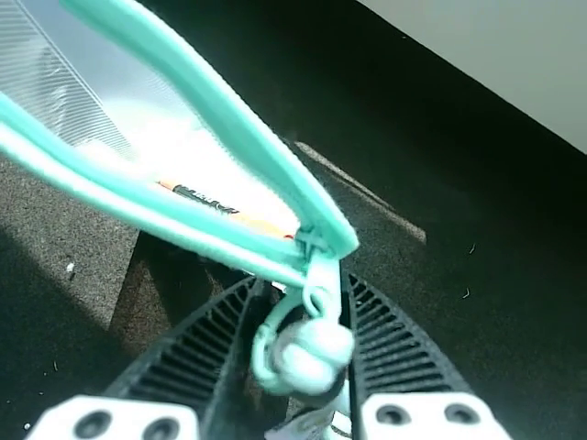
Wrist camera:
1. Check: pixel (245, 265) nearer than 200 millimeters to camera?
Yes.
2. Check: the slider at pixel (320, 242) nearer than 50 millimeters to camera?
No.
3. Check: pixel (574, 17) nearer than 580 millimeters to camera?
Yes.
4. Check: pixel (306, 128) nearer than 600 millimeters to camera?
Yes.
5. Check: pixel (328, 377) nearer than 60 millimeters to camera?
No.
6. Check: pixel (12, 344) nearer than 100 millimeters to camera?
No.
